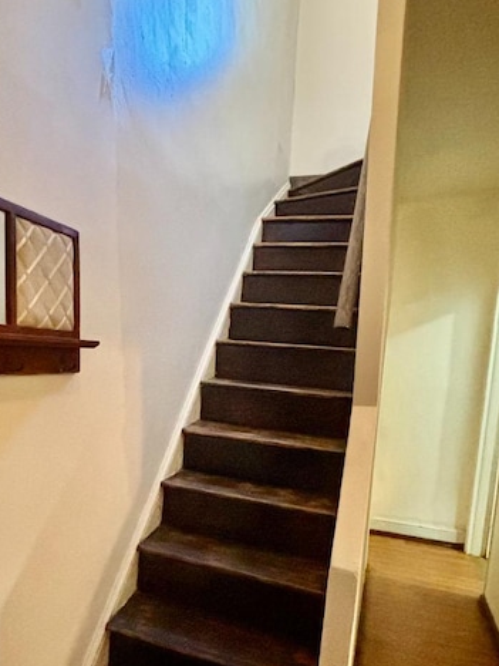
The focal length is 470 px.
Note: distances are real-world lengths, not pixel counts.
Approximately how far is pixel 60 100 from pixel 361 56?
3519 mm

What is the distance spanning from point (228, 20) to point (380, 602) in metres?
3.18

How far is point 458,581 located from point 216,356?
85.0 inches

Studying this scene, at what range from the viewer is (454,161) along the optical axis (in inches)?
127

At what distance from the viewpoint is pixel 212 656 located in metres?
1.35

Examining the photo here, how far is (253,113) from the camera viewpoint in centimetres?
316

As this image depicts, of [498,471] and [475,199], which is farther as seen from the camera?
[475,199]

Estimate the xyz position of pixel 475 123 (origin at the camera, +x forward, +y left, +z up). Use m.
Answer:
(2.73, -1.03, 0.94)

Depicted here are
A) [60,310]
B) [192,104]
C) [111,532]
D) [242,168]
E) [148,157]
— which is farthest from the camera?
[242,168]

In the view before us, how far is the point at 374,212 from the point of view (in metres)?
1.67

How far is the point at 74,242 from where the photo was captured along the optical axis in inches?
52.1

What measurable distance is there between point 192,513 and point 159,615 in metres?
0.42

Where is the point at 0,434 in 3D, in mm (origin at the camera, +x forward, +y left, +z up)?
(1034, 601, -245)

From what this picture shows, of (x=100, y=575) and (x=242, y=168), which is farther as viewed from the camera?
(x=242, y=168)

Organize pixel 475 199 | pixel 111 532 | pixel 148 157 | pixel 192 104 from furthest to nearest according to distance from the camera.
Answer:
1. pixel 475 199
2. pixel 192 104
3. pixel 148 157
4. pixel 111 532

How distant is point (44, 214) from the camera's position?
1.24 metres

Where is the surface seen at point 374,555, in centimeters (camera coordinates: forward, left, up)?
(331, -88, -161)

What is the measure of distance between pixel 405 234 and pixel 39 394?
3319mm

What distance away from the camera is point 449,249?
3.80 m

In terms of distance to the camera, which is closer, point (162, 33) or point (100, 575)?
point (100, 575)

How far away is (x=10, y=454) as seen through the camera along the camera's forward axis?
1.06 m

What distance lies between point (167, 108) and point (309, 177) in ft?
7.36

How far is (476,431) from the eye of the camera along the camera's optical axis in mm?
3635
